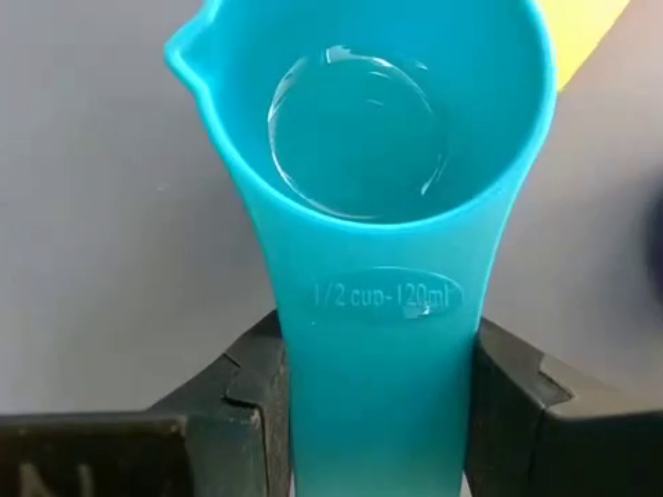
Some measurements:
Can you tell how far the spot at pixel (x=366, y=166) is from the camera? From the lens, the spot at pixel (x=366, y=166) is about 132 mm away.
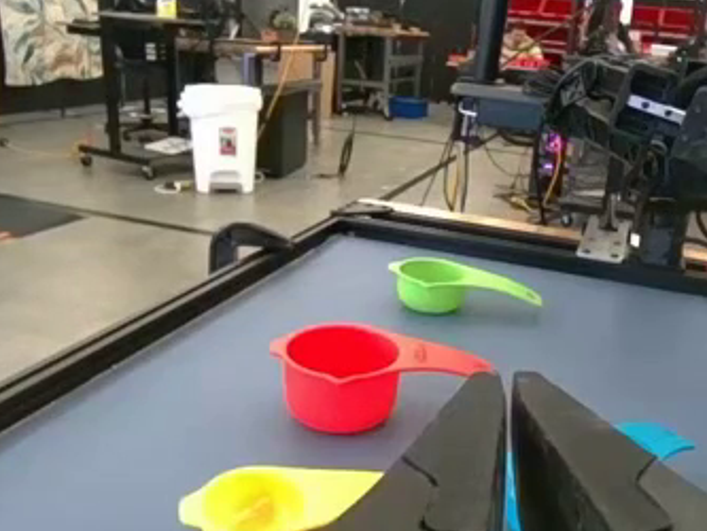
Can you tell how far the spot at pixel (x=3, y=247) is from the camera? From the lens, the spot at pixel (x=3, y=247) is about 3222 mm away.
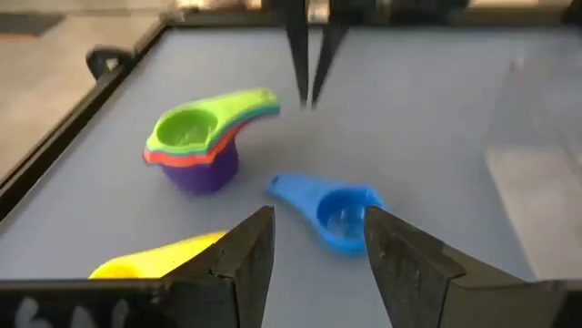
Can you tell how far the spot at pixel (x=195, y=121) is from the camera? From the lens, the spot at pixel (x=195, y=121) is about 304 mm away.
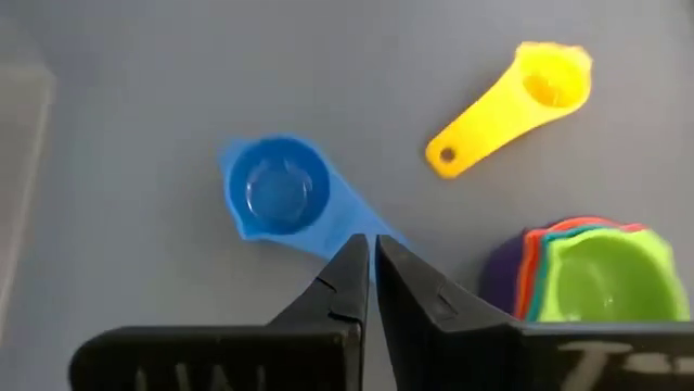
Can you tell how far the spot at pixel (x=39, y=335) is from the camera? From the lens, the spot at pixel (x=39, y=335) is about 206 mm away.
